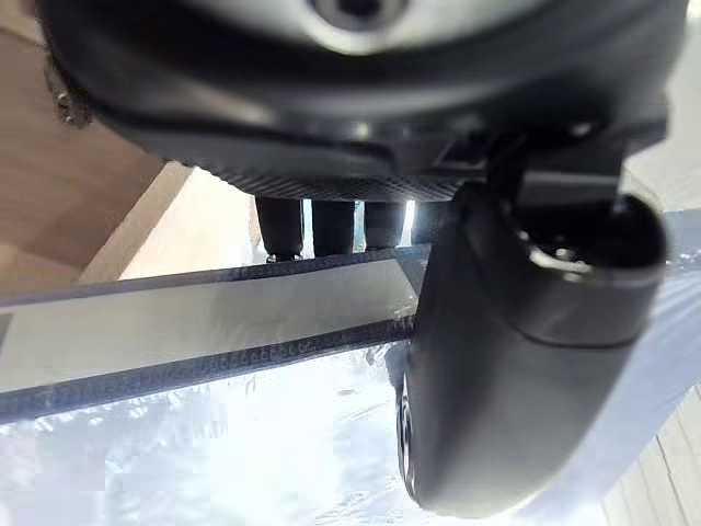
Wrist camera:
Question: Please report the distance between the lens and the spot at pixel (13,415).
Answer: 6.2 cm

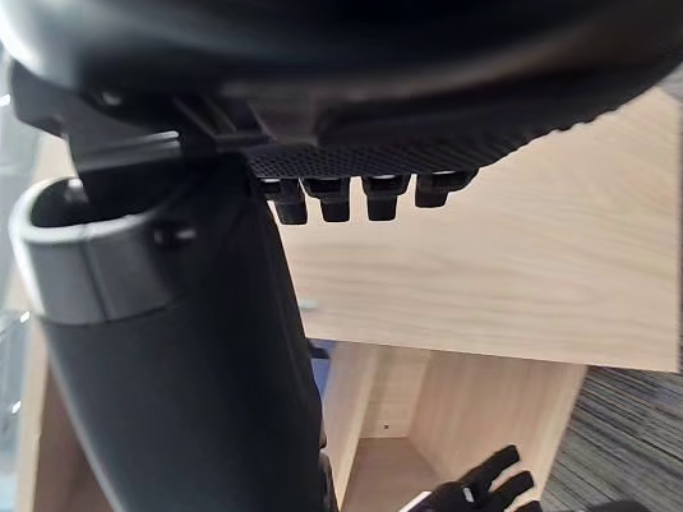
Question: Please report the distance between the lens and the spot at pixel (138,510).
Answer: 6.1 cm

